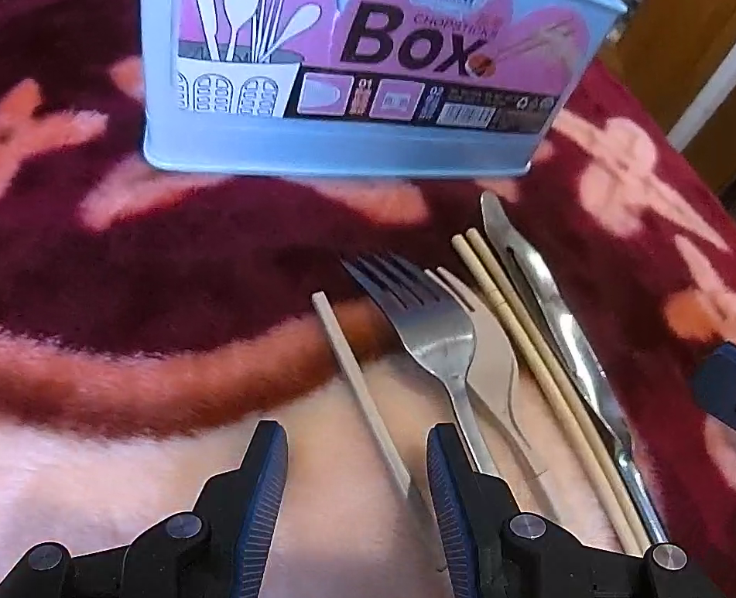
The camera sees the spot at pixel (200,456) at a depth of 11 cm.
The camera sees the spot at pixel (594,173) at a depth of 25 cm.
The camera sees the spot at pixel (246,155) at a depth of 18 cm.
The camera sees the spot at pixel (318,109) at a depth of 17 cm.
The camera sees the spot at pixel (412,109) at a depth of 18 cm.
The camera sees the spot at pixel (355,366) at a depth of 14 cm.
